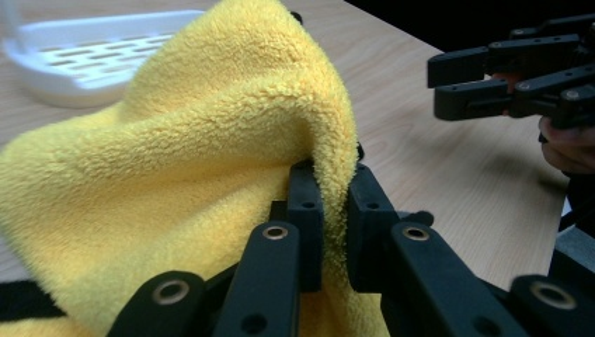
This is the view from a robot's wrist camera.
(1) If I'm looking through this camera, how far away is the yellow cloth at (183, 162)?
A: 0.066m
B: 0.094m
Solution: B: 0.094m
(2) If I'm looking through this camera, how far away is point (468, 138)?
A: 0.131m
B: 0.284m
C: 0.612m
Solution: B: 0.284m
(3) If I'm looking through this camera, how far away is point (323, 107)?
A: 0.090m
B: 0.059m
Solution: A: 0.090m
